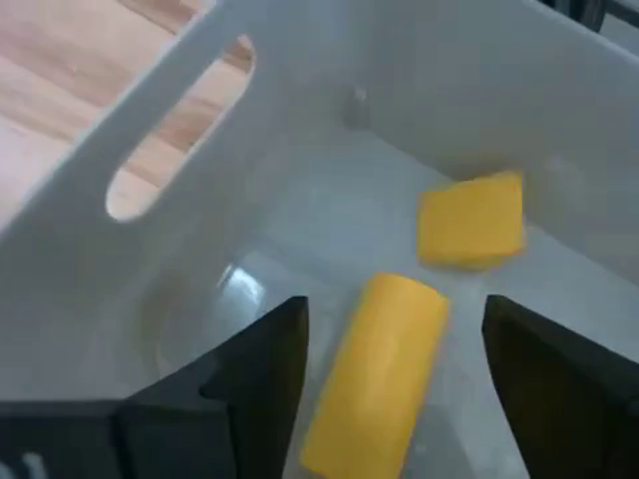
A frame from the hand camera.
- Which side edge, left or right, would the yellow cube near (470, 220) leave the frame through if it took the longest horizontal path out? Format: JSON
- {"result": "left"}
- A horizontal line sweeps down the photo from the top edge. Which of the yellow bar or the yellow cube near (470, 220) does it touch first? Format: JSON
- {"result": "the yellow cube"}
